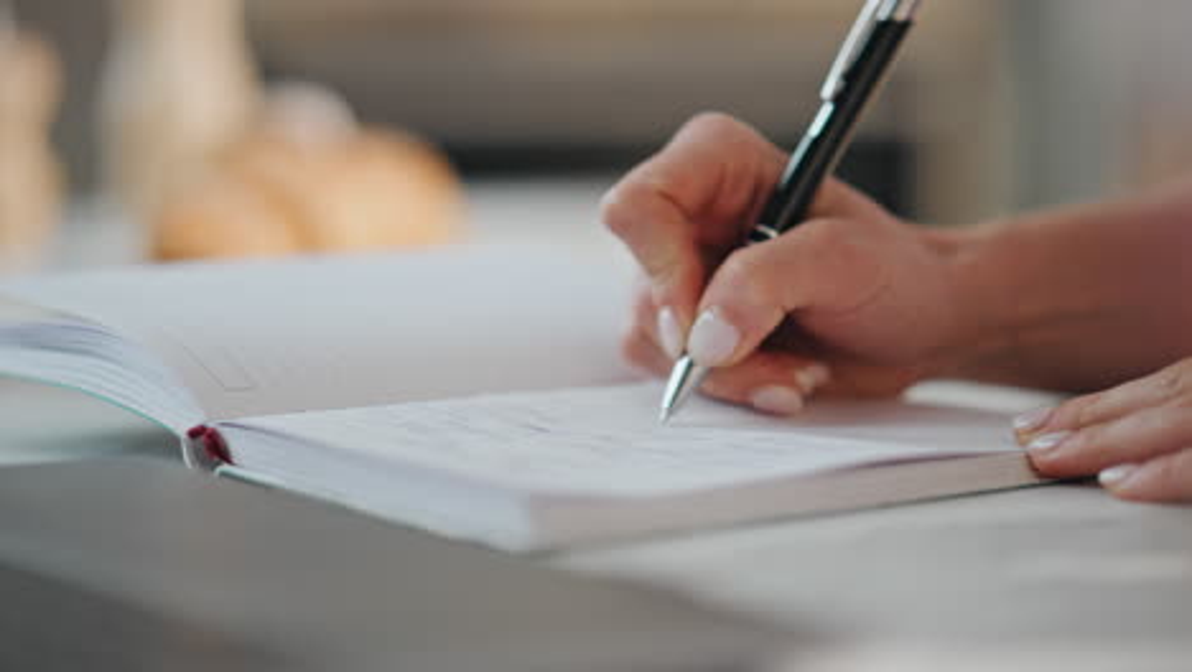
<question>The pen barrel — depth?
Options: 420 mm | 640 mm</question>
<answer>640 mm</answer>
<question>What's nearer the camera in this picture, the blurred bread loaf seen at (312,189) or the spot at pixel (660,520)?
Options: the blurred bread loaf seen at (312,189) | the spot at pixel (660,520)</question>
<answer>the spot at pixel (660,520)</answer>
<question>Need the farther of the spot at pixel (3,171) and the spot at pixel (1020,482) from the camera.
Options: the spot at pixel (3,171) | the spot at pixel (1020,482)</question>
<answer>the spot at pixel (3,171)</answer>
<question>What depth does the camera see the spot at pixel (1160,505) at?
Options: 183 mm | 533 mm | 313 mm</question>
<answer>533 mm</answer>
<question>What distance separates the pen barrel seen at (829,133) from the blurred bread loaf seen at (312,189)?
Options: 2132 mm | 1034 mm | 502 mm</question>
<answer>502 mm</answer>
<question>Please determine how far apart the spot at pixel (1020,482) and the spot at pixel (1160,505) are.
Options: 33 mm | 21 mm</question>
<answer>33 mm</answer>
